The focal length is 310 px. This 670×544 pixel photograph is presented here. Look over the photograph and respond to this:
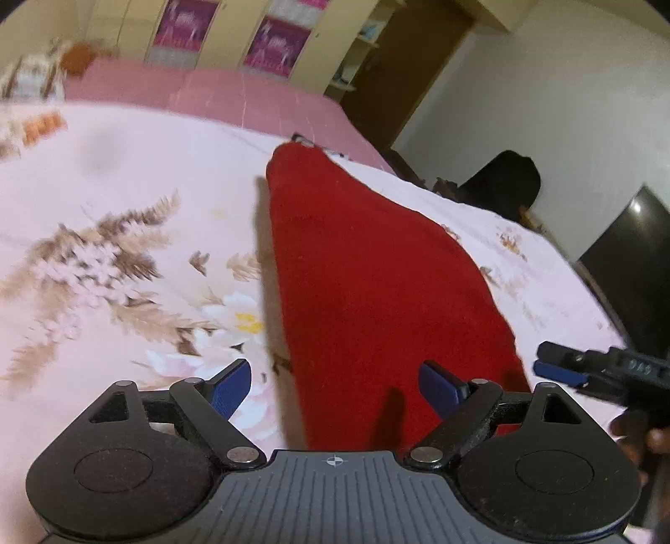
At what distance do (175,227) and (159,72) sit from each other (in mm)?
1719

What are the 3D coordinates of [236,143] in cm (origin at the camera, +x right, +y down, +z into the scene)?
(-13.8, -20.9, 39.1)

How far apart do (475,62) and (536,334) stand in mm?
3320

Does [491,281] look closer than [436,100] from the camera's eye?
Yes

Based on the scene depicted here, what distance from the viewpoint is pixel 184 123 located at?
369 mm

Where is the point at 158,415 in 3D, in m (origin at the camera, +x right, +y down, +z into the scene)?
(-0.054, 0.037, 0.081)

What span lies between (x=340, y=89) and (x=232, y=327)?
10.369ft

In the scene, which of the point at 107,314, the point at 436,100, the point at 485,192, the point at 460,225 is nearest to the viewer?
the point at 107,314

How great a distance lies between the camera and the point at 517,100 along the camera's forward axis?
2073 millimetres

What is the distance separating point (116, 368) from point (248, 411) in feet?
0.291

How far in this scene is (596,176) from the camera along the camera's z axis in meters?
1.567

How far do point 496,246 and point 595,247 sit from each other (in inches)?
57.94

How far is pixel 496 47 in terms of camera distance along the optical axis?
6.974 ft

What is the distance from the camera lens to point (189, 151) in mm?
331

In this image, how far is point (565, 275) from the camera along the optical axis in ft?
2.500

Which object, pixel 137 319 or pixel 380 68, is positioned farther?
pixel 380 68

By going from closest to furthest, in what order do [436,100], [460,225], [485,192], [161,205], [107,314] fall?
[107,314] → [161,205] → [460,225] → [485,192] → [436,100]

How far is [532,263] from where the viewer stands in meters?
0.677

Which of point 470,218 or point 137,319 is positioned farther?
point 470,218

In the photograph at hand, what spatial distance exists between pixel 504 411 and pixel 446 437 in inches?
1.10

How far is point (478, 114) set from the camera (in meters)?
2.477

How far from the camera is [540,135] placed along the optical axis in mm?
1943

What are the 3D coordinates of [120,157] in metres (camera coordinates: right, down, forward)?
(-0.240, -0.153, 0.268)
